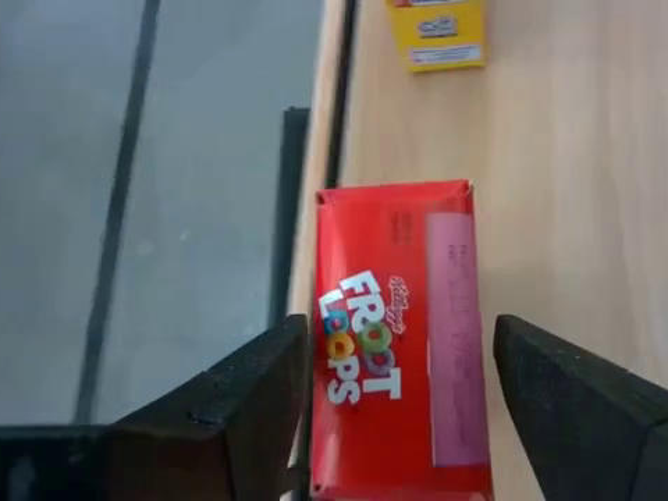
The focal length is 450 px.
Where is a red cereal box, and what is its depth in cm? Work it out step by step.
Position in the image: (400, 418)
Opposite edges: (315, 340), (480, 340)
Apparent size = 480 − 315 = 165 px
Actual size ≈ 3.8 cm
Depth = focal length × actual size / apparent size = 450 × 3.8 / 165 = 10.4 cm
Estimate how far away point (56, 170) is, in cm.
156.4
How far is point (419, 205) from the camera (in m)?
0.106
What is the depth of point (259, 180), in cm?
129.4
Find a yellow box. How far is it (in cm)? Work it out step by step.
Position in the image: (436, 25)
Opposite edges: (395, 36), (483, 36)
Apparent size = 483 − 395 = 88 px
Actual size ≈ 4.2 cm
Depth = focal length × actual size / apparent size = 450 × 4.2 / 88 = 21.5 cm
